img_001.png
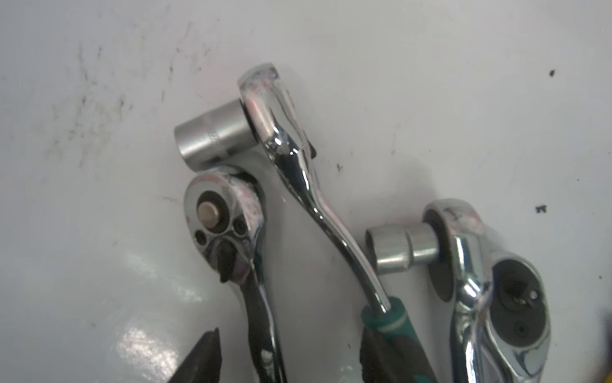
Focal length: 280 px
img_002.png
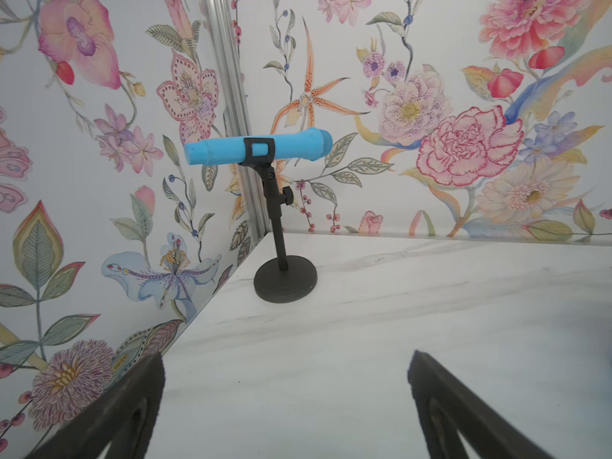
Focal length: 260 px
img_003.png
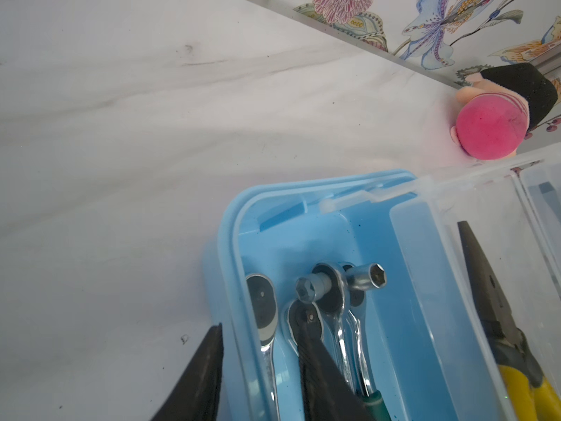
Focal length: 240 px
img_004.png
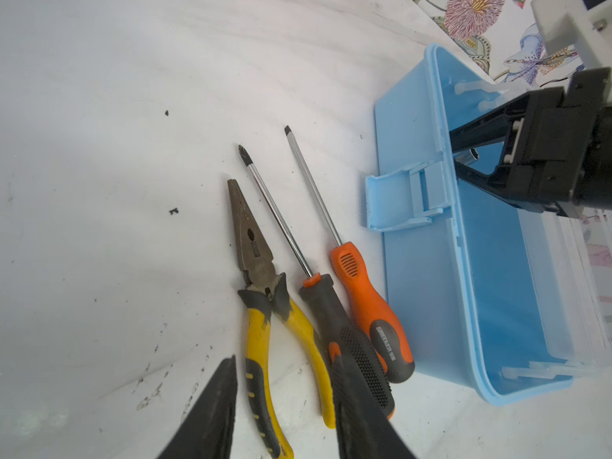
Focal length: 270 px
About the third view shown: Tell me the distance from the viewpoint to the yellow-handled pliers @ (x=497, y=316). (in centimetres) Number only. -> 15.0
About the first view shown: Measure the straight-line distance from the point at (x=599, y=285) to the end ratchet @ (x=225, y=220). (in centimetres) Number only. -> 16.4
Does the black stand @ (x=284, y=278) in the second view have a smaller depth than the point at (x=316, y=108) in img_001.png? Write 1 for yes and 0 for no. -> 0
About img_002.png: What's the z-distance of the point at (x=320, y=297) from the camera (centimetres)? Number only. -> 41.4
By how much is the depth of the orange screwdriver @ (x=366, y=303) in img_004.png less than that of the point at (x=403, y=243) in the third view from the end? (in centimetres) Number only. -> 32.6
